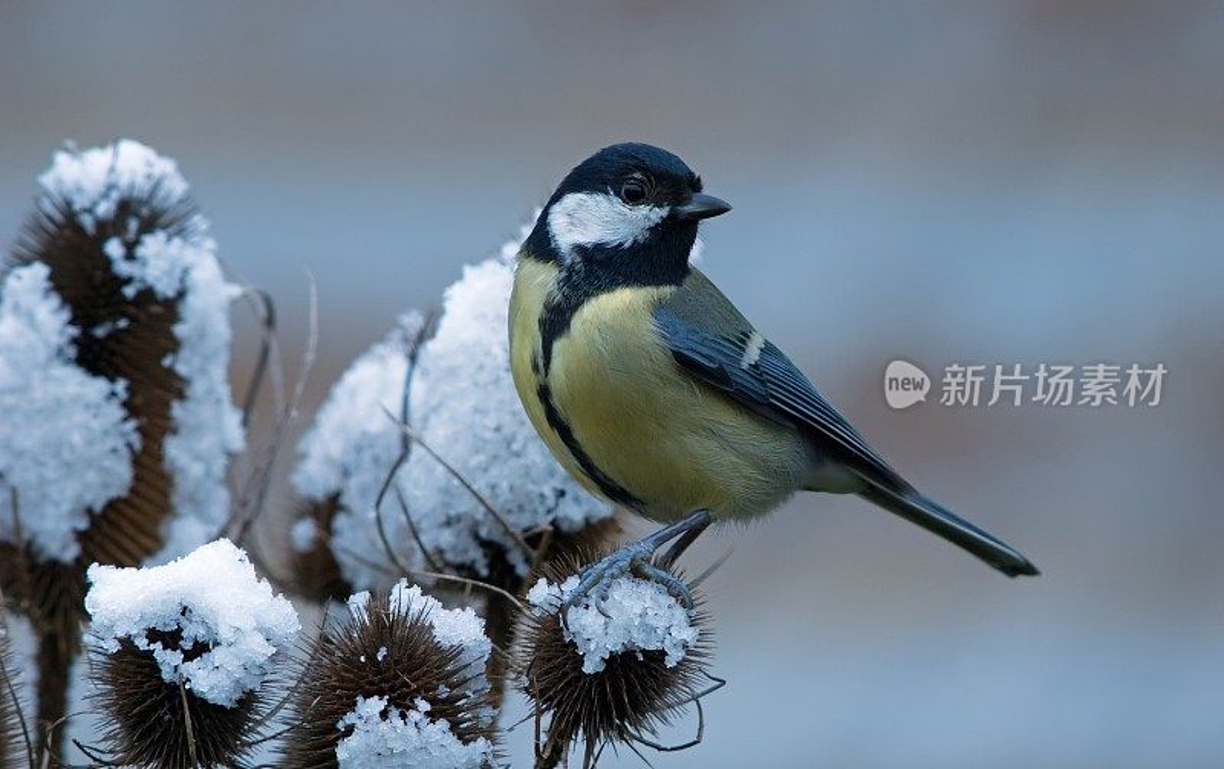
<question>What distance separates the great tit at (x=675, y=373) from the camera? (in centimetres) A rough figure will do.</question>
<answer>approx. 47 cm</answer>
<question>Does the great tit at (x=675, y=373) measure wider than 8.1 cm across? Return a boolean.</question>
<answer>false</answer>
